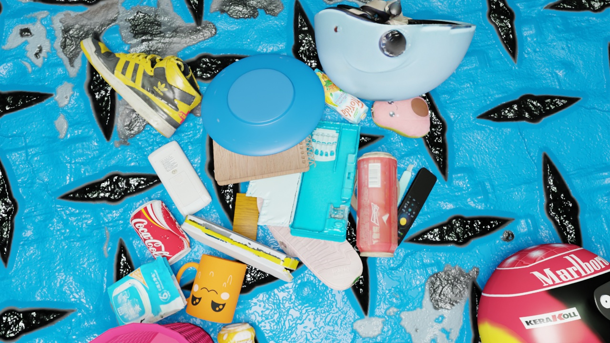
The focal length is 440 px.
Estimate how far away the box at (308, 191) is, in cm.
75.5
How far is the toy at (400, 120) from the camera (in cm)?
80.9
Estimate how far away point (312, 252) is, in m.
0.718
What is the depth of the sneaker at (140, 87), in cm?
79.2
